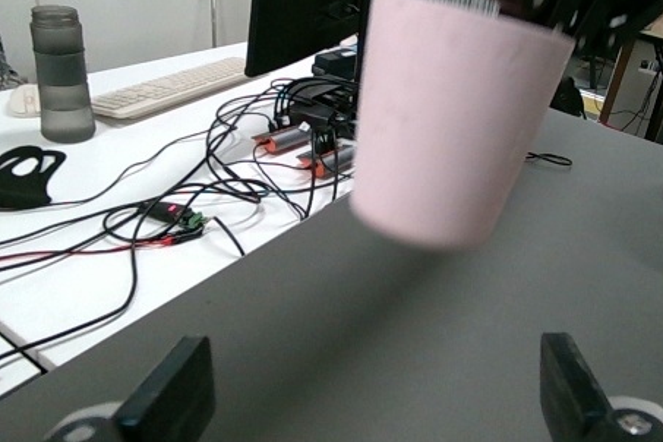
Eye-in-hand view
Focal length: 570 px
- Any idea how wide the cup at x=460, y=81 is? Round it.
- Width-wise, the cup at x=460, y=81 comes in at 7 cm.
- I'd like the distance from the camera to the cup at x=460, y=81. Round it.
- The cup at x=460, y=81 lies at roughly 20 cm from the camera.
